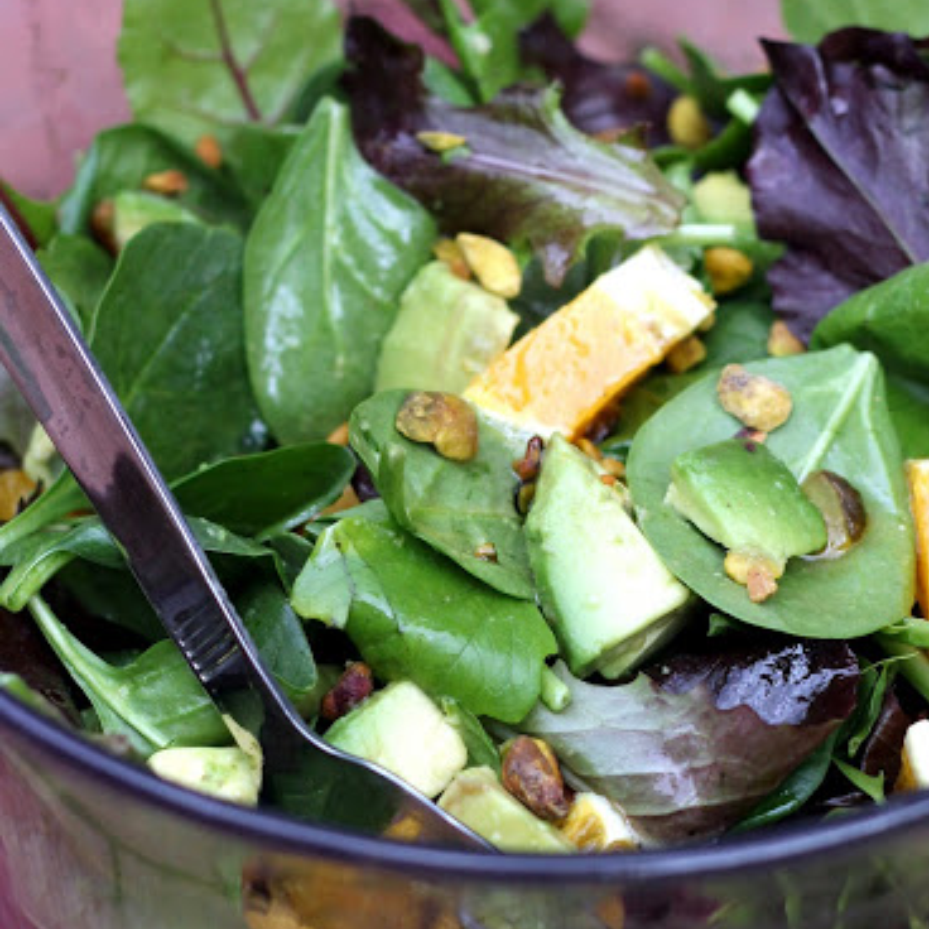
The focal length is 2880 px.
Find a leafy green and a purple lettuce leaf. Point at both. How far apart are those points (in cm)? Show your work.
Leafy green: pixel (326, 278), depth ≈ 45.1 cm
Purple lettuce leaf: pixel (498, 157), depth ≈ 46.4 cm
Offset in the image plane ≈ 3.4 cm
Depth offset = 46.4 − 45.1 = 1.3 cm
Straight-line distance = √(offset in the image plane² + depth offset²) = √(3.4² + 1.3²) = 3.6 cm
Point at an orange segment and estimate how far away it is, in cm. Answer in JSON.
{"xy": [594, 347], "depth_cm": 42.8}
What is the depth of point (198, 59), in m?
0.485
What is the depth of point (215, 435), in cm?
45.4
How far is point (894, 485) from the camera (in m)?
0.421
